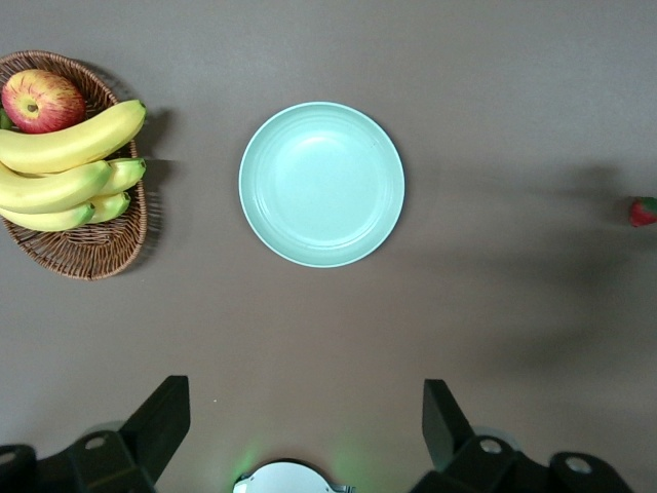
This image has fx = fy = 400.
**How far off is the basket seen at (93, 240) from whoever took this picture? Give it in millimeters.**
About 544 mm.

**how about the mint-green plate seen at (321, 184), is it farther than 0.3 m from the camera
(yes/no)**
Yes.

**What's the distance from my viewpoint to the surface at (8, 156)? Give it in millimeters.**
About 432 mm.

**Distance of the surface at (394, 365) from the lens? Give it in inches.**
About 22.5 in.

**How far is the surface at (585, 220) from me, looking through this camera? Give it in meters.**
About 0.483 m.

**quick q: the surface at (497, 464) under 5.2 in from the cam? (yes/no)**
Yes.

